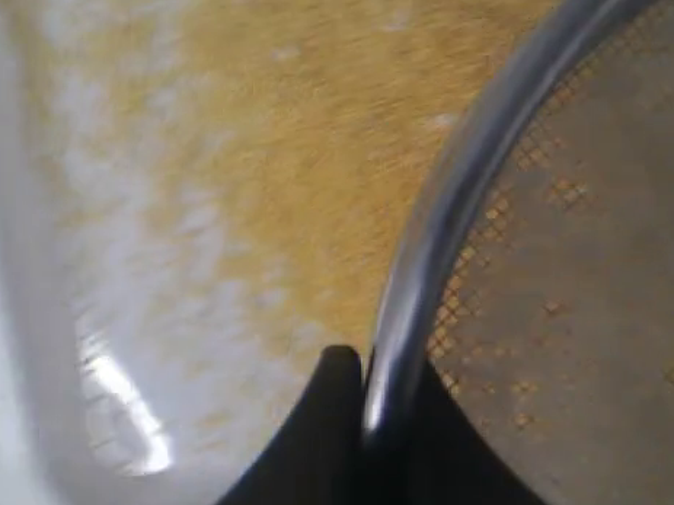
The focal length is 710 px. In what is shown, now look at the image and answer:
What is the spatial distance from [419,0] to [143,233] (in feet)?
0.33

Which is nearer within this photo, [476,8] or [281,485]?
[281,485]

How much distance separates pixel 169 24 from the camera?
196 mm

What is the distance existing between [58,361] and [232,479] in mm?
58

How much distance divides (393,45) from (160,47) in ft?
0.21

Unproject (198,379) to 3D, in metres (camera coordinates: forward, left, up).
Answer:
(0.206, 0.039, -0.035)

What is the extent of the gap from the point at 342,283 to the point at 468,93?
65 mm

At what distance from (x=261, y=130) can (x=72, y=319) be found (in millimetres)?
73

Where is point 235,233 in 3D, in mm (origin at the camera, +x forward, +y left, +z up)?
(202, 29, 5)

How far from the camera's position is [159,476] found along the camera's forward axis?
209mm

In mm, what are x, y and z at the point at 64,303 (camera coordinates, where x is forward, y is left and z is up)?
(201, 74, -14)

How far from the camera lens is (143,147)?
19.8 cm

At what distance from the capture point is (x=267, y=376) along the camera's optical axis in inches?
8.14

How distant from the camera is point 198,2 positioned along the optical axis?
195mm

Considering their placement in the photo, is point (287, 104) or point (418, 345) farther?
point (287, 104)

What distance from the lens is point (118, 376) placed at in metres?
0.20

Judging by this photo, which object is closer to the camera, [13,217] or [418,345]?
[418,345]

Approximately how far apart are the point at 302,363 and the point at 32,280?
0.08 meters

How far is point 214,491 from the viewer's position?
0.21 meters

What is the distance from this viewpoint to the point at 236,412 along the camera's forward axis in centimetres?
20.8

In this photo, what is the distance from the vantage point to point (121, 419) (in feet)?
0.68
